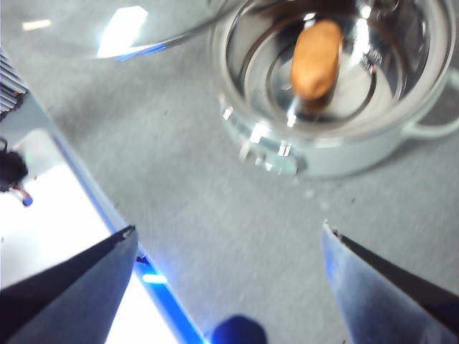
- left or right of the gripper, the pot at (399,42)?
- right
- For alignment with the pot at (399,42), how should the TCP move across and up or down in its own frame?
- right: 0.185 m, up: 0.075 m
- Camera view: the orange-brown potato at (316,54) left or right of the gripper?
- right
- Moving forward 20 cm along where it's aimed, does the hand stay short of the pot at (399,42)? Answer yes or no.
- yes
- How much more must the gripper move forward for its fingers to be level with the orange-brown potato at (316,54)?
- 0.255 m
